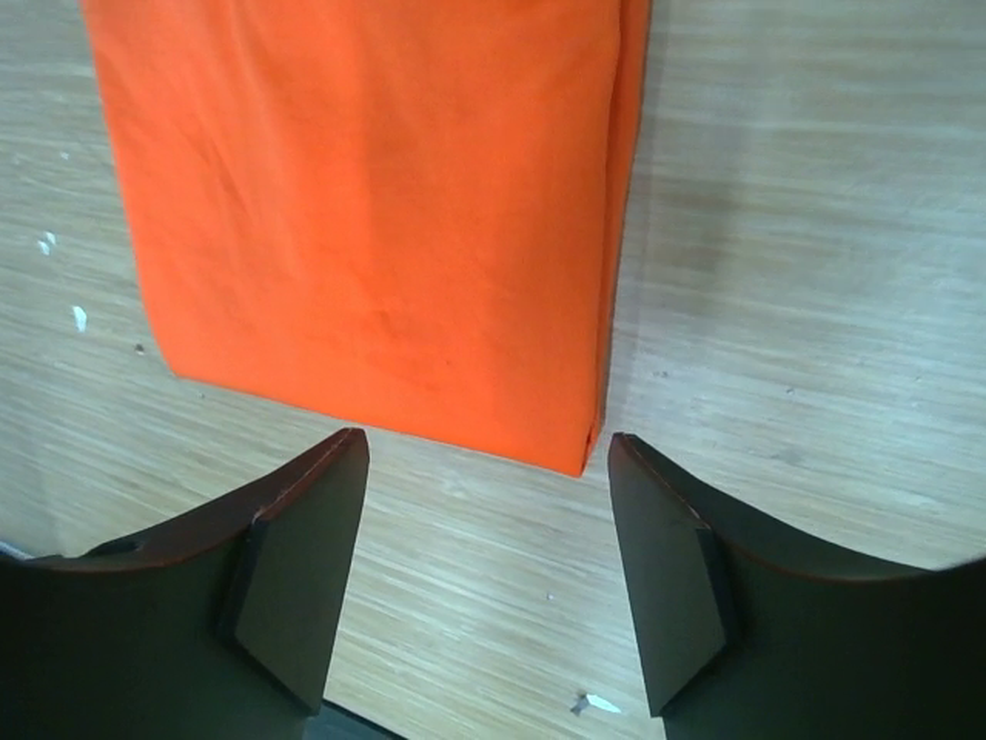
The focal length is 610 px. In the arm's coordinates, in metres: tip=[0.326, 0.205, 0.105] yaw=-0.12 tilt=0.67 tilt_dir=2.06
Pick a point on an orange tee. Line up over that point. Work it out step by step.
Orange tee: pixel (375, 191)
Going straight down, the gripper lands at: (566, 365)
Offset right in the picture ≈ -0.070 m
Offset up in the picture ≈ 0.055 m
Picture right, in the arm's axes = (cos(yaw), sin(yaw)) = (cos(-0.12), sin(-0.12)) = (0.993, -0.120)
Picture up, in the arm's axes = (-sin(yaw), cos(yaw)) = (0.120, 0.993)
Move = offset right · picture right + offset up · picture up = -0.070 · (0.993, -0.120) + 0.055 · (0.120, 0.993) = (-0.063, 0.063) m
Target = tip + move = (0.326, 0.205) + (-0.063, 0.063) = (0.263, 0.268) m
Length of the move = √((-0.063)² + 0.063²) = 0.089 m
Lined up to begin with (within 0.02 m)? 0.089 ≥ 0.02, so no
